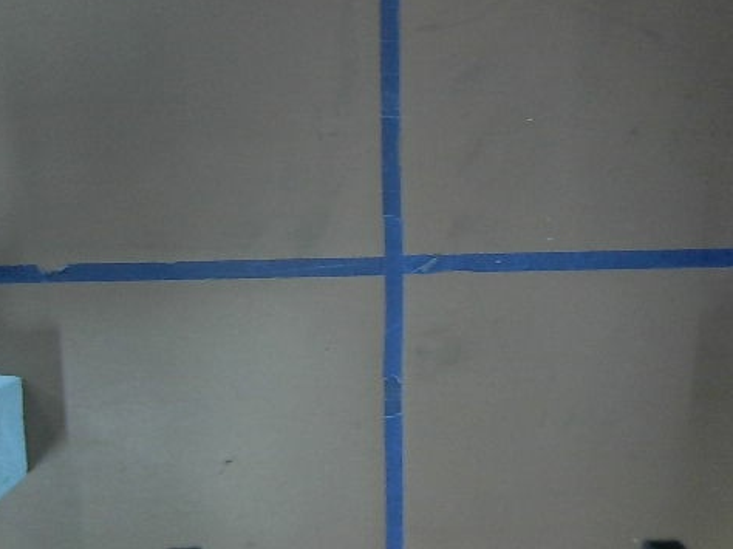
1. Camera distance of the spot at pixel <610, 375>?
391 millimetres
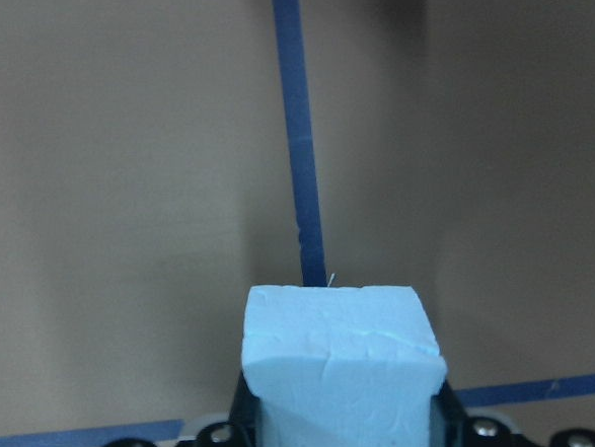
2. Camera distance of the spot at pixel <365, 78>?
183 millimetres
